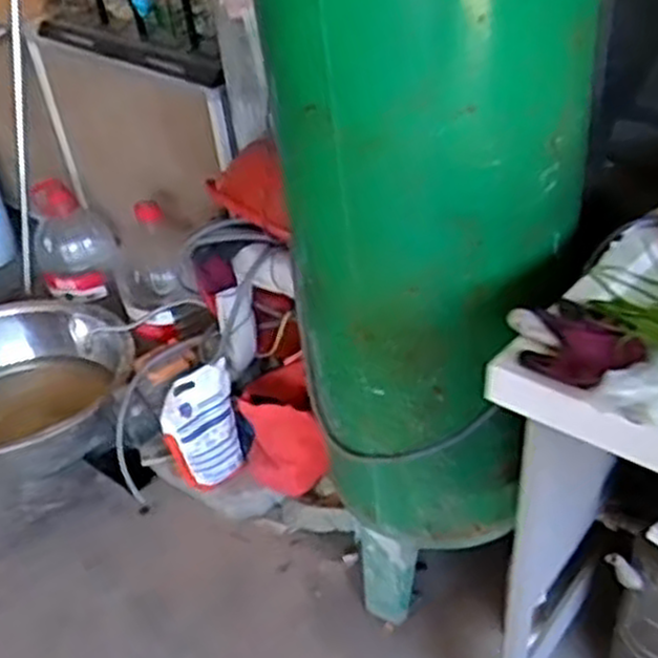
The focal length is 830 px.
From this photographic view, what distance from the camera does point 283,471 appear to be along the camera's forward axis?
1.870 metres

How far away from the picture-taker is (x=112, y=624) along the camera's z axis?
175.1cm

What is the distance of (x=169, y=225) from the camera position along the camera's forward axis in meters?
2.390

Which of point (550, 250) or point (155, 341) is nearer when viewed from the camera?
point (550, 250)

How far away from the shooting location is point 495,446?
1417 mm

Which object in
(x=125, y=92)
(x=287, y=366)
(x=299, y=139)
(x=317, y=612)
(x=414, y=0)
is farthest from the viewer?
(x=125, y=92)

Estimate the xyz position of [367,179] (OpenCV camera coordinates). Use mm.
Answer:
(54, -198, 1150)

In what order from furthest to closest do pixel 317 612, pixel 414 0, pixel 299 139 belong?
pixel 317 612 > pixel 299 139 > pixel 414 0

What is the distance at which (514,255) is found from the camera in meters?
1.226

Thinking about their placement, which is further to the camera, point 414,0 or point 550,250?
point 550,250

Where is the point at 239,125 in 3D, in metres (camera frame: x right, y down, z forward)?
(-0.206, -0.475, 2.069)

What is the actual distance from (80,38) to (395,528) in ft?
5.269

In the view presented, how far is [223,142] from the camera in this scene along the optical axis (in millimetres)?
2098

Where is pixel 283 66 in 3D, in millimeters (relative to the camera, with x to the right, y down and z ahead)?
(-57, -348, 1175)

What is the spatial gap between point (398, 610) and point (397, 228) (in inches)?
33.35

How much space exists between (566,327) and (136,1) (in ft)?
5.774

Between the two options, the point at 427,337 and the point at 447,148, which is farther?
the point at 427,337

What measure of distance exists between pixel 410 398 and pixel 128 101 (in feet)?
4.361

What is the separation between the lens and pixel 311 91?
1.140 m

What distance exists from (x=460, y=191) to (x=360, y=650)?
0.986 metres

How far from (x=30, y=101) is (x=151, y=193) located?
52.7 cm

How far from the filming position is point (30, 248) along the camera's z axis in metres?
2.673

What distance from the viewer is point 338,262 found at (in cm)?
128.4
